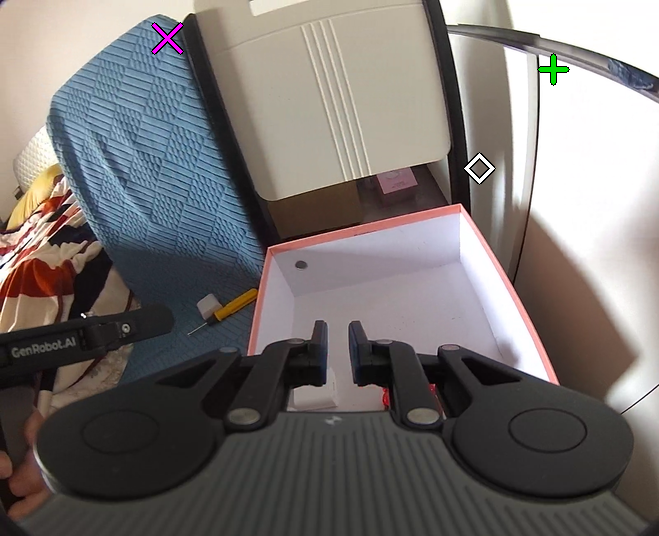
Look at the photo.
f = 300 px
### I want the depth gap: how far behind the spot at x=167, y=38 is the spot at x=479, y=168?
~32.3 cm

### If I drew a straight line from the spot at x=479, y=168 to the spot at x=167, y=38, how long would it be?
~65.2 cm

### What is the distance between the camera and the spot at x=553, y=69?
~25.0 cm

